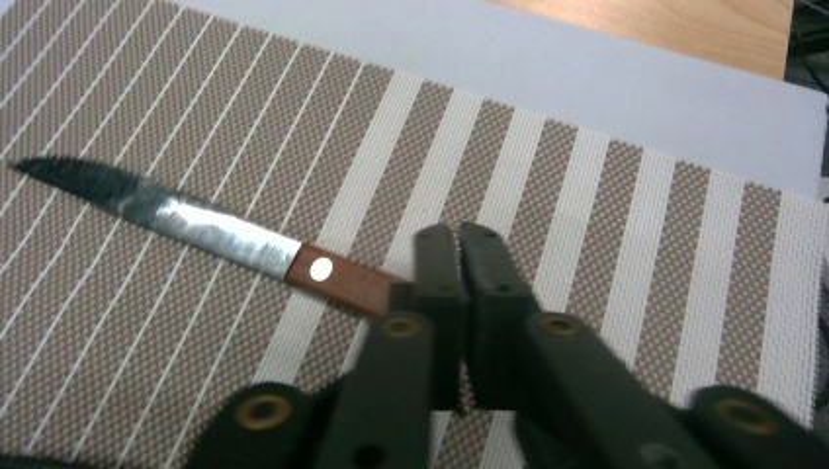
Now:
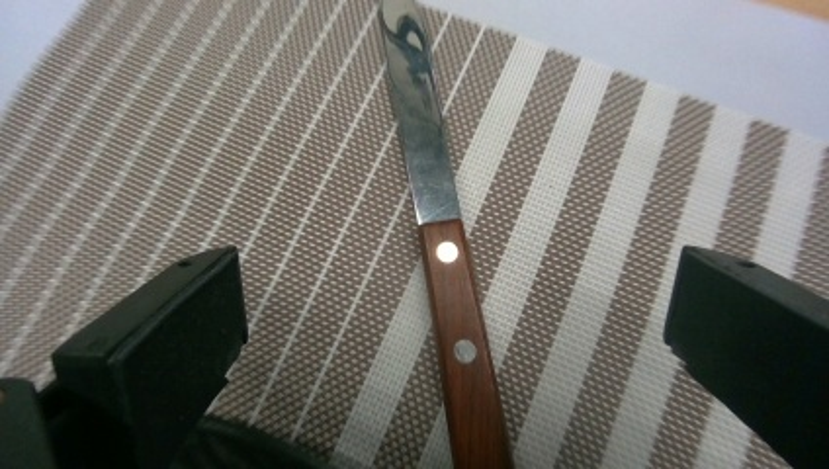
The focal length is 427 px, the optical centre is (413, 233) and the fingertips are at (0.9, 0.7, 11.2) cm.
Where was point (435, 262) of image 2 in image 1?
[313, 282]
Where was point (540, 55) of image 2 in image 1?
[416, 86]
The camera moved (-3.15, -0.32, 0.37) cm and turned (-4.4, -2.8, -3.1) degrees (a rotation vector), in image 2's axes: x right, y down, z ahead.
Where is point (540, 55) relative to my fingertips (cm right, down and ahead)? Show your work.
Same point in image 1: (416, 86)
Lens distortion: small
Corrected for the turn = (416, 86) rotated by (4.4, 2.8, 3.1) degrees = (446, 49)
Shift in x = 446 - 540 = -94 px
Pixels from centre = 446 - 413 = 33 px
Depth = (focal length * move right - pixels from centre * move ahead) / shift = (427 * (-3.15) - 33 * 0.37) / (-94) = (-1345.05 - 12.21) / (-94) = -1357.26 / (-94) = 14.4 cm
Right of the camera = (x - centre x) * depth / focal length = (540 - 413) * 14.4 / 427 = 4.3 cm
Down from the camera = (y - centre y) * depth / focal length = (55 - 233) * 14.4 / 427 = -6.0 cm
Offset = (right, down, depth) - fingertips = (4.3, -6.0, 14.4) - (0.9, 0.7, 11.2) = (3.4, -6.7, 3.2) cm
Between the fingers? no
